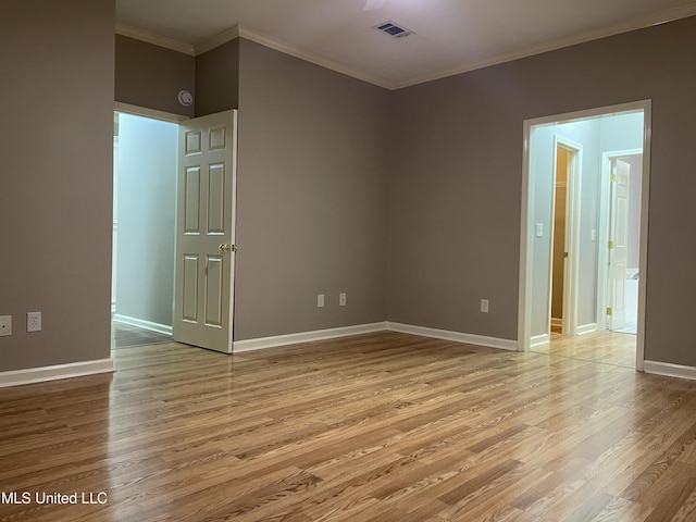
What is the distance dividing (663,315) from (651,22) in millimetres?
2172

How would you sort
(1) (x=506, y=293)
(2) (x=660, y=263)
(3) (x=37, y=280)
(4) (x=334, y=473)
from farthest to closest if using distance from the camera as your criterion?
(1) (x=506, y=293) > (2) (x=660, y=263) > (3) (x=37, y=280) > (4) (x=334, y=473)

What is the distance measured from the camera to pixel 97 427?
2.60m

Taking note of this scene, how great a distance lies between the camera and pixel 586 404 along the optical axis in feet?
10.5

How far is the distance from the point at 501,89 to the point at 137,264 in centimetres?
412

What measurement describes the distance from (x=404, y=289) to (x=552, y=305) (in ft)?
6.75

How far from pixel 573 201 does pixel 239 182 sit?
355 cm

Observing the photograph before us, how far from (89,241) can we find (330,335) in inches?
97.0

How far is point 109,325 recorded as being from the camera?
369cm

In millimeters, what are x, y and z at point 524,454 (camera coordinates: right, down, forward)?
(780, 852, 2395)

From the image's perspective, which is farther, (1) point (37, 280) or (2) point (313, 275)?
(2) point (313, 275)

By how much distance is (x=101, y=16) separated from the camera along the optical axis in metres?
3.60

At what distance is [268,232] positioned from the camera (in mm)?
4746

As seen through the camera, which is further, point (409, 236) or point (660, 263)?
point (409, 236)

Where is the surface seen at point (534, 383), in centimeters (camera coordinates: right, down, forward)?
(127, 83, 369)

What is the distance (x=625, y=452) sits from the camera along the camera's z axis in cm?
242

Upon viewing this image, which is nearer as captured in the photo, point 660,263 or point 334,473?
point 334,473

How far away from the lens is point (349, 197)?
5488mm

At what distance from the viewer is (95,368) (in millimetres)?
3635

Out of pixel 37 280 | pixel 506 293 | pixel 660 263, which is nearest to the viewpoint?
pixel 37 280

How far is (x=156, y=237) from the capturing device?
5.59 m

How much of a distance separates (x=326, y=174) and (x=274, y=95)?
912 millimetres

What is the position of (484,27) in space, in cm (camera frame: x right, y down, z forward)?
(107, -183, 426)
